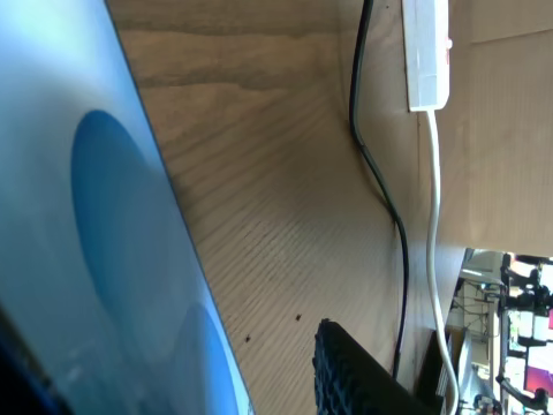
- Any idea how far the surface at x=438, y=48 is from the surface at x=524, y=293?
Options: 1026.2 cm | 2257.4 cm | 466.6 cm | 212.1 cm
- 212.1 cm
- Taking the surface at x=111, y=234 as the reference, how far behind it is the surface at x=483, y=213 in depth?
Options: 98.7 cm | 48.1 cm | 68.9 cm
- 68.9 cm
- Where along the depth axis is the surface at x=529, y=315, counting from the camera?
Options: 104.4 cm | 398.5 cm | 53.4 cm | 204.0 cm
- 204.0 cm
- Report the depth value at the surface at x=438, y=48.
Options: 57.6 cm | 31.0 cm | 198.6 cm | 106.9 cm
- 31.0 cm
- how far between the surface at x=31, y=181 and the surface at x=111, y=234
- 2.3 cm
